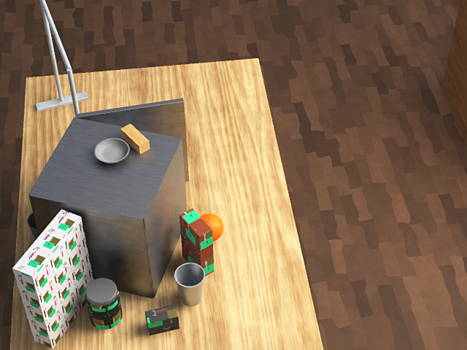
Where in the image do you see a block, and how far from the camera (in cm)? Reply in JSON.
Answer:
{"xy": [135, 138], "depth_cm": 220.3}

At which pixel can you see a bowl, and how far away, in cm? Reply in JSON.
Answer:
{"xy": [112, 150], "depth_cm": 220.9}

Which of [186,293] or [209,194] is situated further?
[209,194]

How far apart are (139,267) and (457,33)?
2.168m

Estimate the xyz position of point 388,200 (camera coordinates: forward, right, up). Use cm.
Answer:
(361.1, 62.5, -10.4)

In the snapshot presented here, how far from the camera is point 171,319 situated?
2180 mm

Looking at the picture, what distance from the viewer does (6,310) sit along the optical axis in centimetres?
325.5

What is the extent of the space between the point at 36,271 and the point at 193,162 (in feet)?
2.463

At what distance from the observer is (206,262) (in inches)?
90.23

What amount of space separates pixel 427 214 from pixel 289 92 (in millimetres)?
904

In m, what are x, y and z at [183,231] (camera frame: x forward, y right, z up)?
(2.281, -0.127, -0.144)

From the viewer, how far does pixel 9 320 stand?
3226 mm

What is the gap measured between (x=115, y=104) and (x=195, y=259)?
0.712m

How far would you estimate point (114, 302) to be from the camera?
215.8 cm

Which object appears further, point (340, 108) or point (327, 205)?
point (340, 108)

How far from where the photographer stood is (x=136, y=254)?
216.4cm

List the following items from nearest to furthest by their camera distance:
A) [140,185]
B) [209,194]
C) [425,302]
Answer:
[140,185]
[209,194]
[425,302]

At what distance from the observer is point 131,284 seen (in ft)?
7.422

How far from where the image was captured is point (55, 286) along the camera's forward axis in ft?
6.853
